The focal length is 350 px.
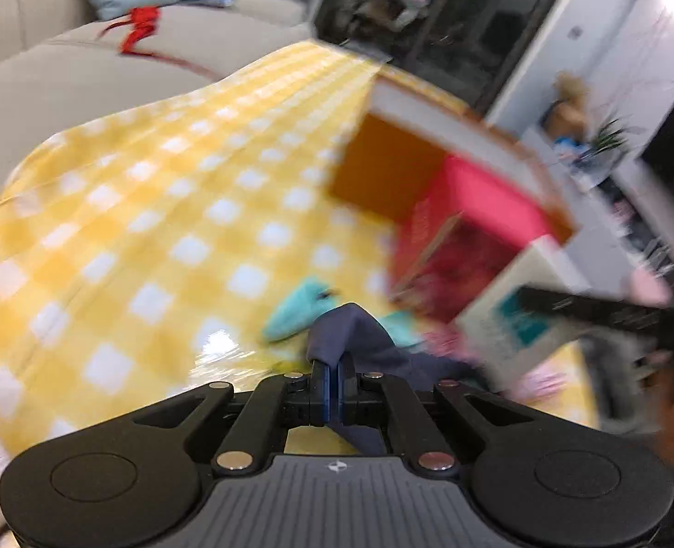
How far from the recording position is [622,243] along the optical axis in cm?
124.8

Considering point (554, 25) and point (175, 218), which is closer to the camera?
point (175, 218)

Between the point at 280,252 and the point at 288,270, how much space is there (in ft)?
0.07

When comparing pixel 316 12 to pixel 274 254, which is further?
pixel 316 12

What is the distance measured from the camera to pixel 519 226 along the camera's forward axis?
10.36 inches

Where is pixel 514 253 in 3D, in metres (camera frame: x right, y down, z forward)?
(0.136, -0.016, 0.238)

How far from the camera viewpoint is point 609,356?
976 mm

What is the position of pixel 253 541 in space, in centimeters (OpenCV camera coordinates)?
(-1.2, 3.8, 3.7)

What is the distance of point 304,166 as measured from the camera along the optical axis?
39.9cm

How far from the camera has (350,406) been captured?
96 mm

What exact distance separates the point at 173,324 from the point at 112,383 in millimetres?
62

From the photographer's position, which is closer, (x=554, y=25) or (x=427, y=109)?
(x=427, y=109)

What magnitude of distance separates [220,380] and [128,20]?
939 mm

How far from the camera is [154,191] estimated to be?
0.936 feet

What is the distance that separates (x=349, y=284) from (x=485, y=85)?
2.92 metres

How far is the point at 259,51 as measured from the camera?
2.283ft

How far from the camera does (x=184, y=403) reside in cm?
8.0
